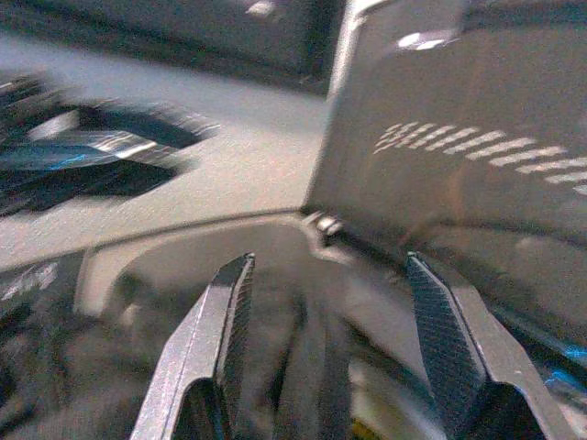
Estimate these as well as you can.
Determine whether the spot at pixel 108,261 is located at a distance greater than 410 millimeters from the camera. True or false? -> False
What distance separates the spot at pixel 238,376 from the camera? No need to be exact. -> 9 centimeters
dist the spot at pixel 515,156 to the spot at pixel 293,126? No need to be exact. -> 39 centimeters
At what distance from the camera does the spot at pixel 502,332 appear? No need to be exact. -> 8 centimeters
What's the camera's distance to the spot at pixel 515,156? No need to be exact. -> 30 centimeters
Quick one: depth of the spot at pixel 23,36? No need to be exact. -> 39 centimeters
